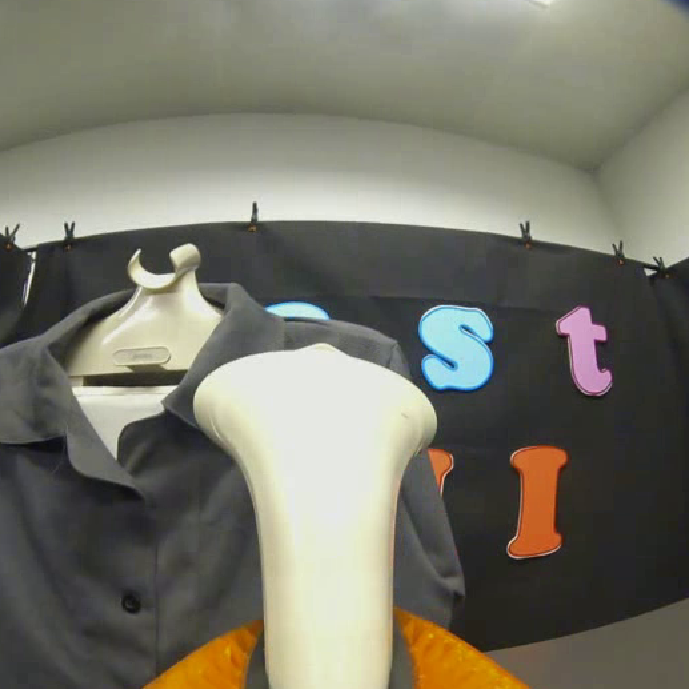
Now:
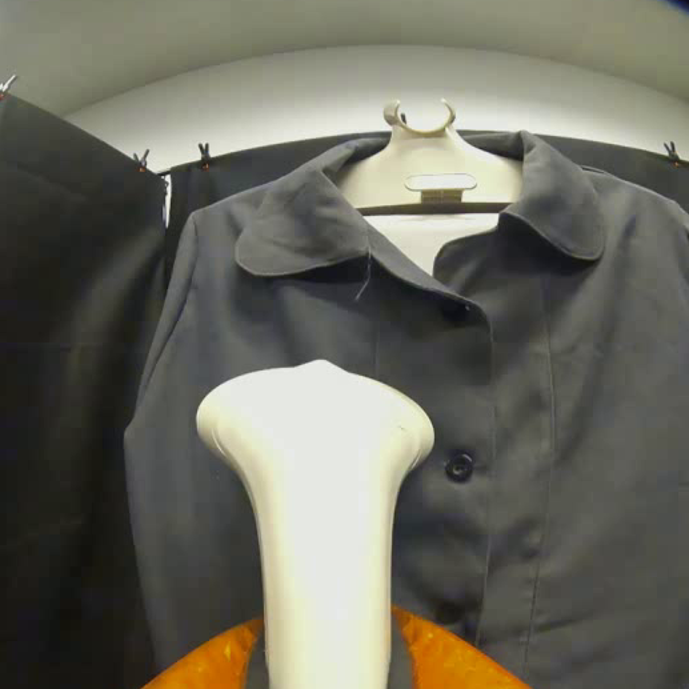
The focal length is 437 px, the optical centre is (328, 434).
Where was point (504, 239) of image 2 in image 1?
[169, 422]
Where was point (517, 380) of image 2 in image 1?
[170, 541]
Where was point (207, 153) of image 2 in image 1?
[71, 233]
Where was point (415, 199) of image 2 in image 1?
[125, 369]
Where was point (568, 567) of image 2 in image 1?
hidden
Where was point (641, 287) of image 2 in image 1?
hidden
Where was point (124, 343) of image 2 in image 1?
out of view
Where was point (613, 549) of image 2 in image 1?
hidden
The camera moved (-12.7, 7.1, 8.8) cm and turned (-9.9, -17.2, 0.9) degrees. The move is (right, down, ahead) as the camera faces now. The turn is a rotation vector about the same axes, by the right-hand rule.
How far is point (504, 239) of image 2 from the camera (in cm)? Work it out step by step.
Same point in image 1: (169, 422)
Lens distortion: too large to triangulate
Depth ≈ 22.8 cm
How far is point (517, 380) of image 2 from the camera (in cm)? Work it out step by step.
Same point in image 1: (170, 541)
Lens distortion: too large to triangulate
Depth ≈ 23.2 cm
